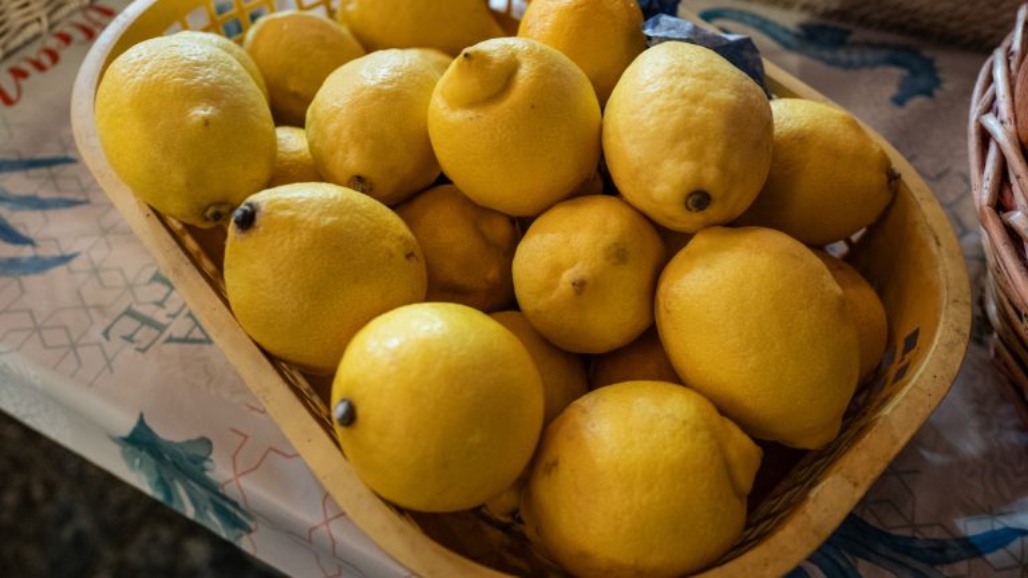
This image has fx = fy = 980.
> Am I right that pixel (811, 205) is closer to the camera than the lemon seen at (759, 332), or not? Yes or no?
no
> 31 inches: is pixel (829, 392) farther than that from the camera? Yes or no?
no
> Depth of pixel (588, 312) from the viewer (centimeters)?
35.5 centimeters
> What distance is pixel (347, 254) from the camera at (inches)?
13.3 inches
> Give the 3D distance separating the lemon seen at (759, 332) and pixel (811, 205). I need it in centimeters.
8.7 centimeters
